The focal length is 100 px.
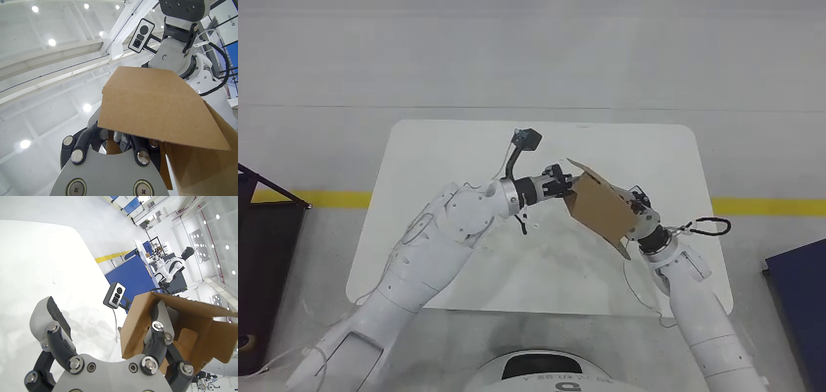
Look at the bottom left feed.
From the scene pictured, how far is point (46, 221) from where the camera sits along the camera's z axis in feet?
3.997

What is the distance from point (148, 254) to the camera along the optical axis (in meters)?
2.298

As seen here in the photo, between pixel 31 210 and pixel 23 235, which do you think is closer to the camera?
pixel 23 235

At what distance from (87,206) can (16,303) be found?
10.025 ft

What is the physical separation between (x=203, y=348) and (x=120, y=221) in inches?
199.14

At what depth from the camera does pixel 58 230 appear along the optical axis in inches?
15.96

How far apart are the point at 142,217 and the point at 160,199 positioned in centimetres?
111.6

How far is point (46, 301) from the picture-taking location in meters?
0.084

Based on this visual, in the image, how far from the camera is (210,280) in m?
5.765

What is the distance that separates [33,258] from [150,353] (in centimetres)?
39.0

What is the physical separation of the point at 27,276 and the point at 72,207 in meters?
2.311

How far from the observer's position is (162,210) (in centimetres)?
555.6

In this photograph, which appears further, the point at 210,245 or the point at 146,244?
the point at 210,245

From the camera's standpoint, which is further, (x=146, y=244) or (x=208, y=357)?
(x=146, y=244)

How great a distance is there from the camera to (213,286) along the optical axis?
18.661ft

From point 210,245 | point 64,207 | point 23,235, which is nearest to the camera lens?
point 23,235

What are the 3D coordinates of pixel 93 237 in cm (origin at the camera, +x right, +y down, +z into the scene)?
(-52.1, -118.5, 205.4)

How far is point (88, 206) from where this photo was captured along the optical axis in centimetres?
236.6

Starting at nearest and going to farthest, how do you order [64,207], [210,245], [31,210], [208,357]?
[208,357] < [31,210] < [64,207] < [210,245]

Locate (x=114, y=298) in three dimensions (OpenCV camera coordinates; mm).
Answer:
(-11, 12, 246)

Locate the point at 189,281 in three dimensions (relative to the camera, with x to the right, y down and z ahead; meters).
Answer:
(4.257, -0.789, 6.104)

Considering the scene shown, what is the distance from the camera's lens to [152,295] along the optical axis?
4.91 inches

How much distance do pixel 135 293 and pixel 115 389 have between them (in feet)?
3.689
